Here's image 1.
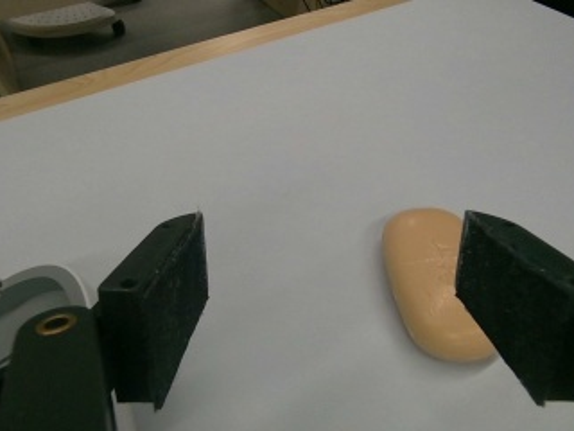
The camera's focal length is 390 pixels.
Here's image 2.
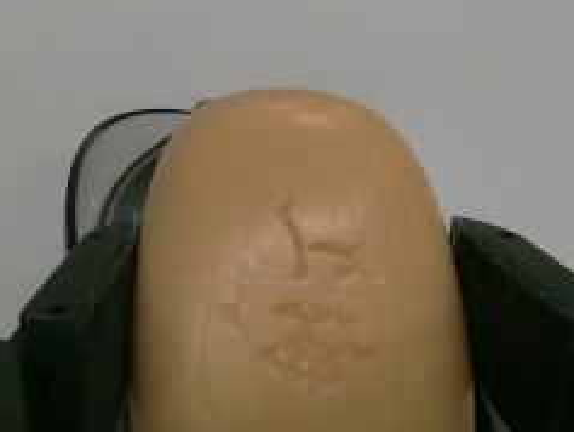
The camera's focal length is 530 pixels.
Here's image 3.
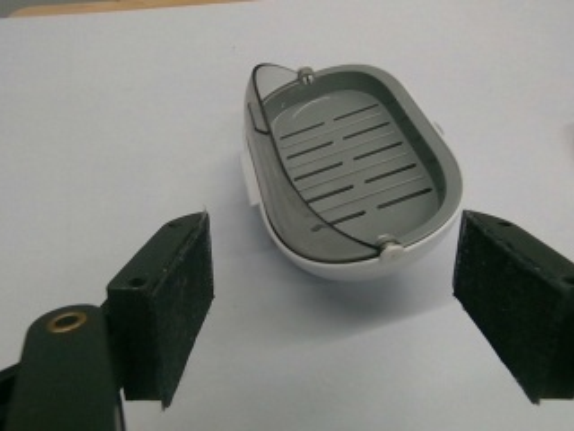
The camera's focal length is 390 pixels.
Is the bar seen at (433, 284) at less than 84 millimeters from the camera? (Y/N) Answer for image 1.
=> N
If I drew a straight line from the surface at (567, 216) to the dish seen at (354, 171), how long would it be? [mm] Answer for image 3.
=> 140 millimeters
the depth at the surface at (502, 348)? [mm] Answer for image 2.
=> 83 millimeters
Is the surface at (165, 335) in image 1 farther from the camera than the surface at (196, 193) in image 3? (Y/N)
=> N
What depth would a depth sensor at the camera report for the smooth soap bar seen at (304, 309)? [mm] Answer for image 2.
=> 79 millimeters
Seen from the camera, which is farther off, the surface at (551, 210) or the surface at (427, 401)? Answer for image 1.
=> the surface at (551, 210)
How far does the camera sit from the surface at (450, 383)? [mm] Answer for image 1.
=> 189 millimeters
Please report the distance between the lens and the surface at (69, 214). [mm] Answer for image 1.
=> 265 millimeters
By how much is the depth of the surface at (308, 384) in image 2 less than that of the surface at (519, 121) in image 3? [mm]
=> 209 millimeters
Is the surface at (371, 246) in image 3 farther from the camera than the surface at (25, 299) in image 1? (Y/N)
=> N
